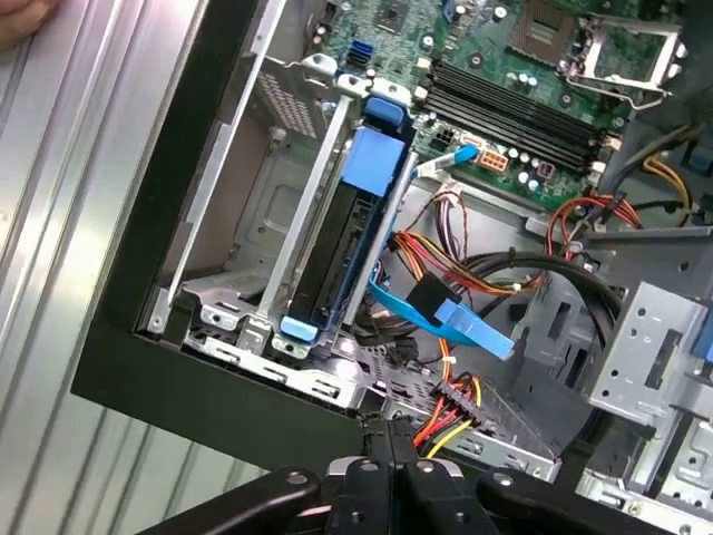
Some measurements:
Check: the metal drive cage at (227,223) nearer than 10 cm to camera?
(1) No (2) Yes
(1) No
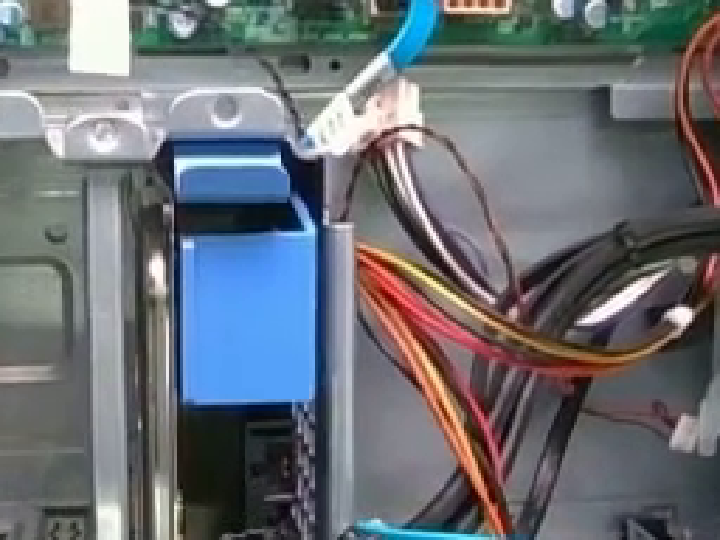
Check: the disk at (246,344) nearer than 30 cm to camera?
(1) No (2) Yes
(2) Yes
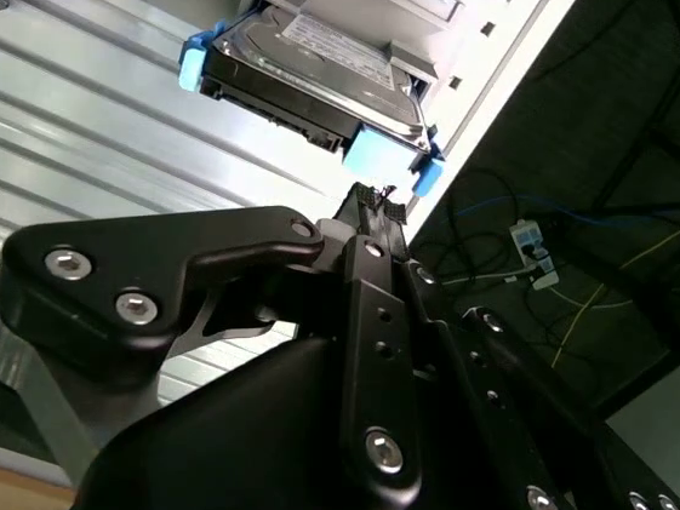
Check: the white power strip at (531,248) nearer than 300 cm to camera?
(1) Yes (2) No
(1) Yes
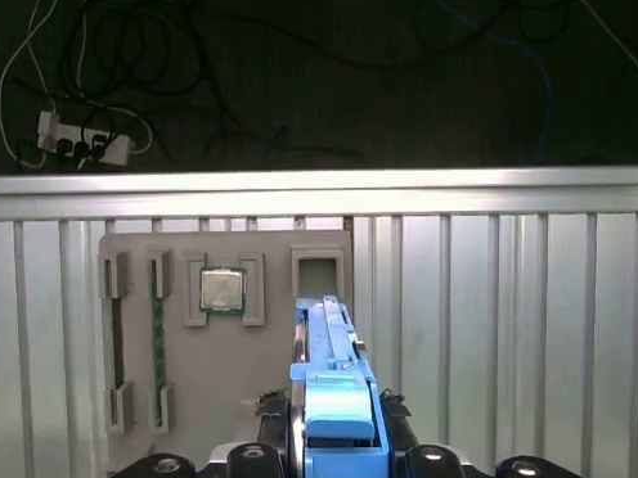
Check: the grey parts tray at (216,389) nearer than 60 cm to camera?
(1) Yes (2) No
(1) Yes
